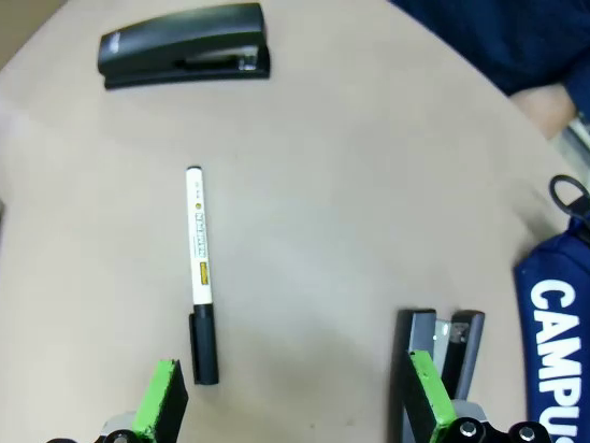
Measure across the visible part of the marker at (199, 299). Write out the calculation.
True size ≈ 13.6 cm
Endpoints: (189, 168), (206, 384)
Size in the image = √((206 − 189)² + (384 − 168)²) = 217 px
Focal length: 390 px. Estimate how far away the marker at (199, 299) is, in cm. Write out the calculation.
Depth = focal length × true size ÷ size in the image = 390 × 13.6 ÷ 217 = 24.4 cm
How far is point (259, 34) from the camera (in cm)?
21.0
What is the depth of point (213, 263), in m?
0.243
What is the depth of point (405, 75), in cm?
27.3
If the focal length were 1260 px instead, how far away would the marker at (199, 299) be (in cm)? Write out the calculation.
Depth = focal length × true size ÷ size in the image = 1260 × 13.6 ÷ 217 = 79.0 cm
